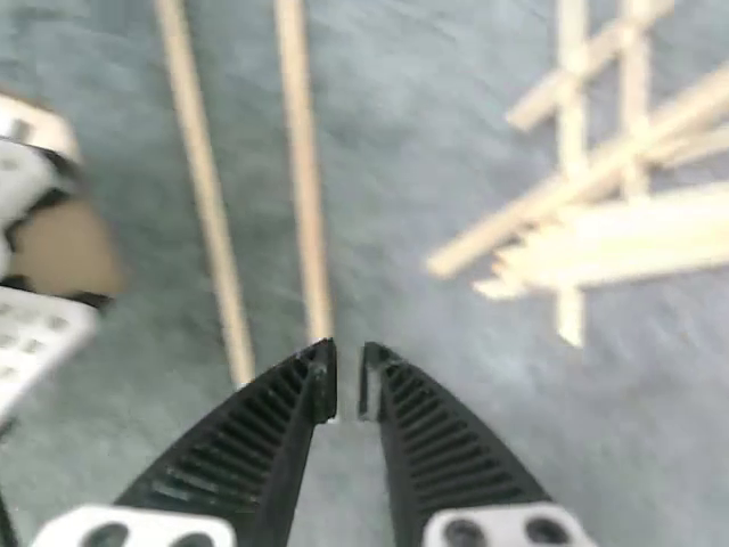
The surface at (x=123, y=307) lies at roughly 180 mm from the camera.
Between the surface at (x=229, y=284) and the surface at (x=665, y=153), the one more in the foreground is the surface at (x=229, y=284).
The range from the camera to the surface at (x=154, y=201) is 188 mm.
